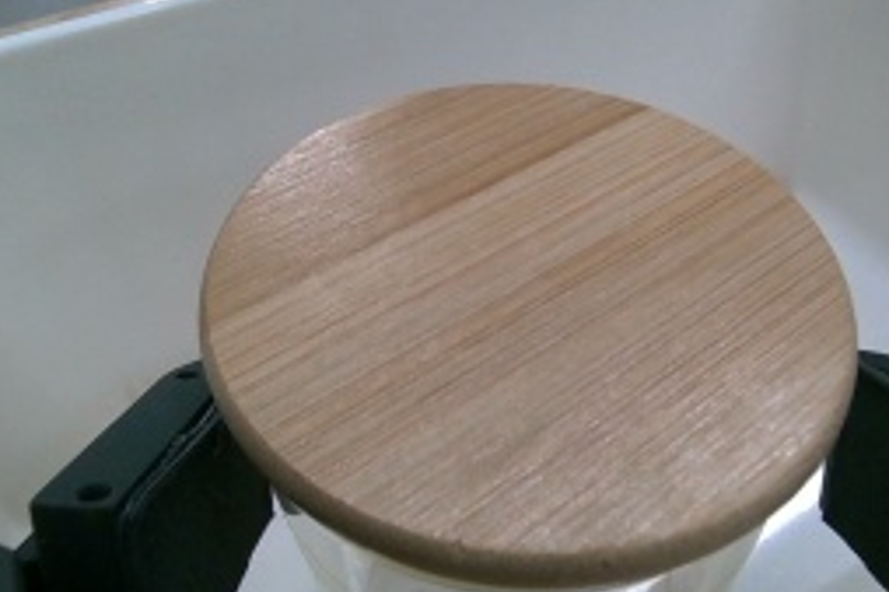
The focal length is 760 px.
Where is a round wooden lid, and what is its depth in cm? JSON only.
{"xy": [526, 324], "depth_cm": 7.4}
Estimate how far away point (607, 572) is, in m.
0.061
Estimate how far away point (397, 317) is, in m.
0.075
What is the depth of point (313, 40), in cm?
14.5
